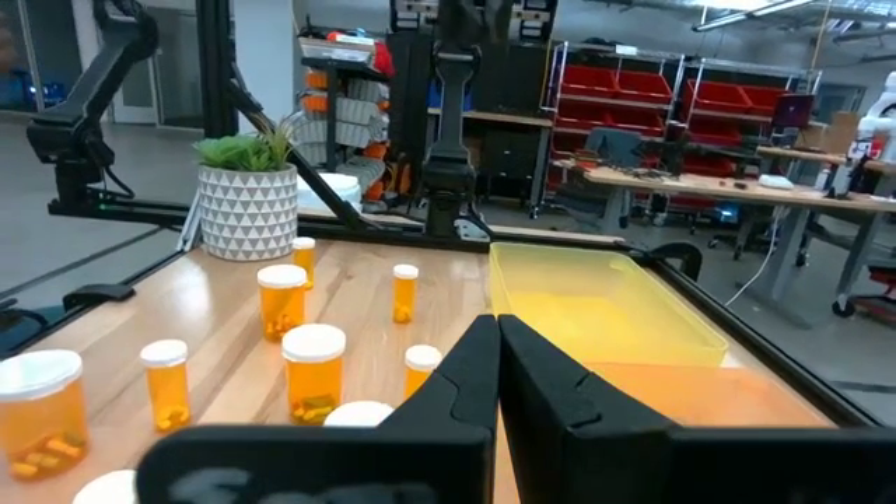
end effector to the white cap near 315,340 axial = 19.1 centimeters
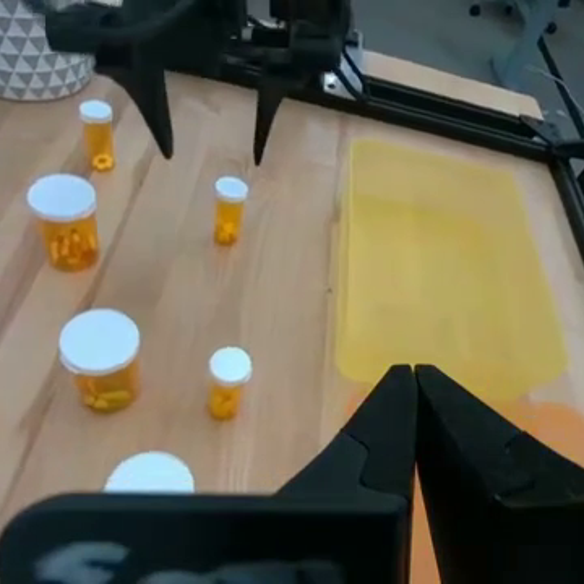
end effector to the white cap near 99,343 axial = 19.3 centimeters
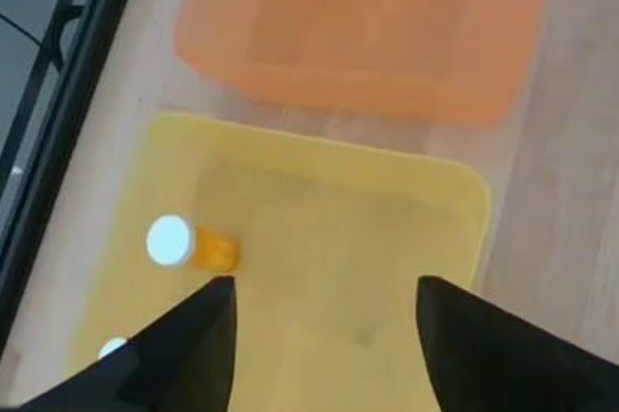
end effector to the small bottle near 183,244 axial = 14.4 centimeters
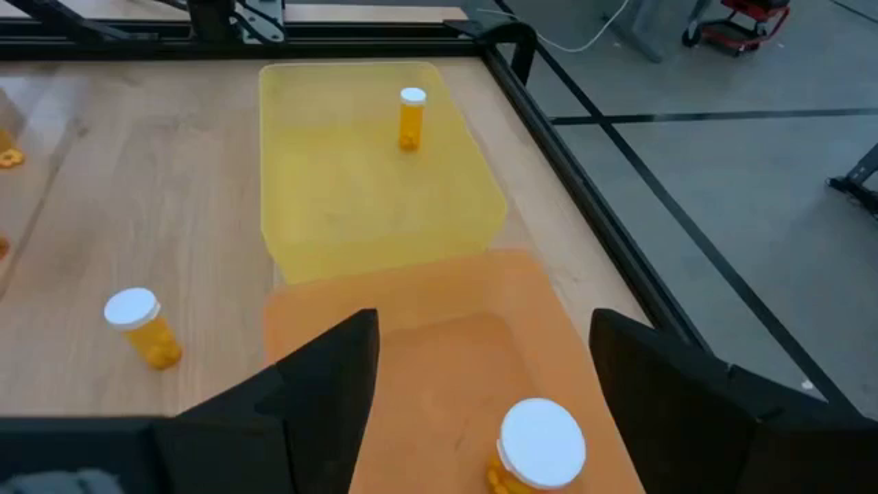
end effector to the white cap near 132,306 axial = 13.5 centimeters
